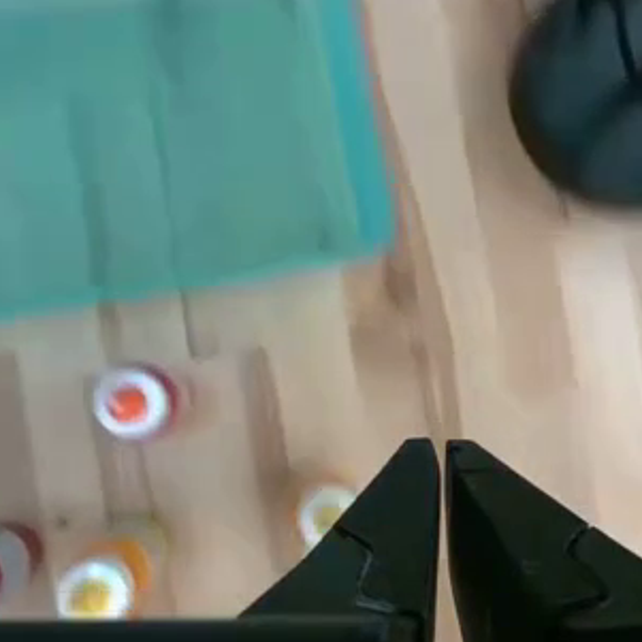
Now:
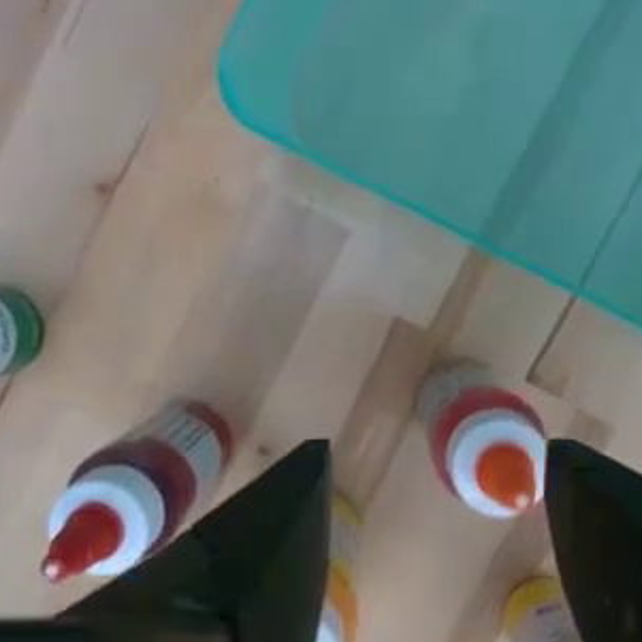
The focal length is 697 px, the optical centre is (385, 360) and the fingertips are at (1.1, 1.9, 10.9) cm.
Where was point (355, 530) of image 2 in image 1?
[165, 537]
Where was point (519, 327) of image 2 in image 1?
[163, 330]
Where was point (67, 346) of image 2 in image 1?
out of view
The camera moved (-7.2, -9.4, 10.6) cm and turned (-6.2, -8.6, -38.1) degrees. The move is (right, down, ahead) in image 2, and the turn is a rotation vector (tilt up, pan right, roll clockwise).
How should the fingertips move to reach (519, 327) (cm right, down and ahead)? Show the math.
In image 1: (163, 330)
Lens distortion: small
With the camera's turn undone = (163, 330) rotated by (6.2, 8.6, 38.1) degrees = (352, 164)
Shift in x = 352 - 519 = -167 px
Pixels from centre = 352 - 385 = -33 px
Depth = (focal length × move right - pixels from centre × move ahead) / shift = (697 × (-7.2) - (-33) × 10.6) / (-167) = (-5018.4 - (-349.8)) / (-167) = -4668.6 / (-167) = 28.0 cm
Right of the camera = (x - centre x) × depth / focal length = (519 - 385) × 28.0 / 697 = 5.4 cm
Down from the camera = (y - centre y) × depth / focal length = (327 - 360) × 28.0 / 697 = -1.3 cm
From the fingertips = (right, down, depth) - fingertips = (5.4, -1.3, 28.0) - (1.1, 1.9, 10.9) = (4.3, -3.2, 17.1) cm
Is that point where the fingertips would close? no
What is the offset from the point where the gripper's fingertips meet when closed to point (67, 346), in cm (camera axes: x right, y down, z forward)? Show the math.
In image 1: out of view, so can't triangulate
Depth by eye ≈ 27.4 cm
Right of the camera = (x - centre x) × depth / focal length = (67 - 385) × 27.4 / 697 = -12.5 cm
Down from the camera = (y - centre y) × depth / focal length = (346 - 360) × 27.4 / 697 = -0.6 cm
From the fingertips = (right, down, depth) - fingertips = (-12.5, -0.6, 27.4) - (1.1, 1.9, 10.9) = (-13.6, -2.5, 16.5) cm
Is that point where the fingertips would close? no
